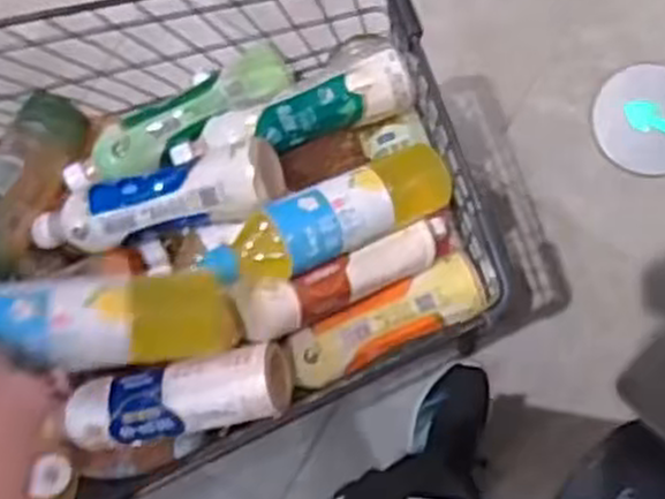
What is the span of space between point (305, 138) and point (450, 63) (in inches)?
31.96

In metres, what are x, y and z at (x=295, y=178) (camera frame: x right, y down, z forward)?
(-0.033, -0.068, 0.855)

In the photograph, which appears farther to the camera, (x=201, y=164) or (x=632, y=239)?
(x=632, y=239)

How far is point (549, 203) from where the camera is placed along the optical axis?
1.457 metres

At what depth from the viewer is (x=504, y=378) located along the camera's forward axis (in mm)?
1470

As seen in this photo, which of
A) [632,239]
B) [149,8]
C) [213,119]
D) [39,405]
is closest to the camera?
[39,405]

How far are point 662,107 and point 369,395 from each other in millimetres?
664

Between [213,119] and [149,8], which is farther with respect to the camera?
[213,119]

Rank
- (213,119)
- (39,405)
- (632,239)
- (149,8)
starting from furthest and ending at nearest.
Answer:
1. (632,239)
2. (213,119)
3. (149,8)
4. (39,405)

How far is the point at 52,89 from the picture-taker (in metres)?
0.872

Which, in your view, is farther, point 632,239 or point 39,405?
point 632,239

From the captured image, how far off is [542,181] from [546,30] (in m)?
0.272

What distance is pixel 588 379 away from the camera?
1424 millimetres

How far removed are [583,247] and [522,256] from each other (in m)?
0.102

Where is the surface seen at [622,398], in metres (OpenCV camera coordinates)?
(0.458, 0.234, 1.409)

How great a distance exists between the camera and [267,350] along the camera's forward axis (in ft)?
2.531

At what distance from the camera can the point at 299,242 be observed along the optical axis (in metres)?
0.733

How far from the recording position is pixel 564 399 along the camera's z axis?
4.684ft

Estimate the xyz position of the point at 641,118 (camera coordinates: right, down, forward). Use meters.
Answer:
(0.507, -0.215, 1.433)

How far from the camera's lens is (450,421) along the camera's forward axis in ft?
4.539

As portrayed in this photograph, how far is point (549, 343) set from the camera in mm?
1449

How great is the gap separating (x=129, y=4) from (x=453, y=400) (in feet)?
2.819

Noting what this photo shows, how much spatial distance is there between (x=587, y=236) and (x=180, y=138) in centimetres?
82.1
